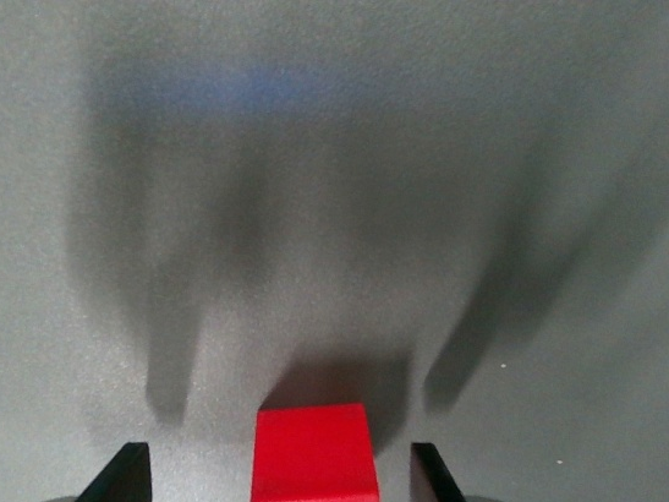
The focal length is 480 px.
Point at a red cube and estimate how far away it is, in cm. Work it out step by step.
Position in the image: (316, 495)
Edge pixels: (252, 493), (377, 483)
Span in pixels = sqrt((377 - 252)^2 + (493 - 483)^2) = 125 px
Actual span: about 3.3 cm
Depth = focal length * actual span / span in pixels = 480 * 3.3 / 125 = 12.7 cm
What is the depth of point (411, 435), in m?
0.157
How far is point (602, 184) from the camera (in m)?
0.116
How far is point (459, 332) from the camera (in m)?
0.137
